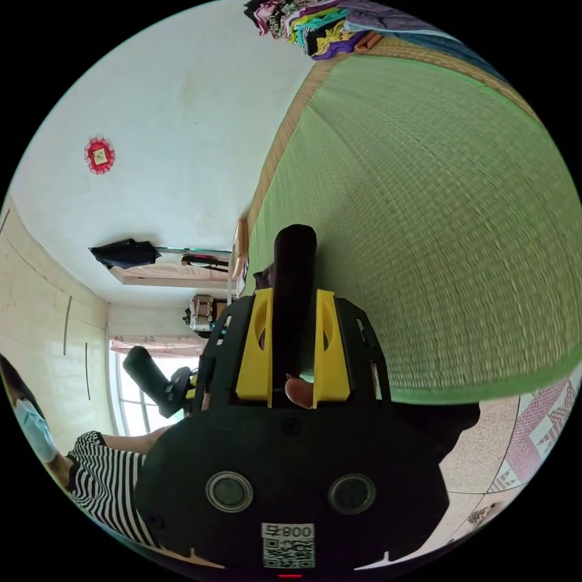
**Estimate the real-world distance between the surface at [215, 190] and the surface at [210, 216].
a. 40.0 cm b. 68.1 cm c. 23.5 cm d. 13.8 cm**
a

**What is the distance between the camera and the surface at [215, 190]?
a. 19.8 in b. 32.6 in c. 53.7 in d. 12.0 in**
c

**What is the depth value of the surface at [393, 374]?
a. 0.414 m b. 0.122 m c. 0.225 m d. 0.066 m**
c

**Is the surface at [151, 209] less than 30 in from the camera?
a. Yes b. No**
b

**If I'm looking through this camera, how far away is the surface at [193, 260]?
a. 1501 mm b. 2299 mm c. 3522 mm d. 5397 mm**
b

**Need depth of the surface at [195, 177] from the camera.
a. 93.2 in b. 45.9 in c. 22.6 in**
b

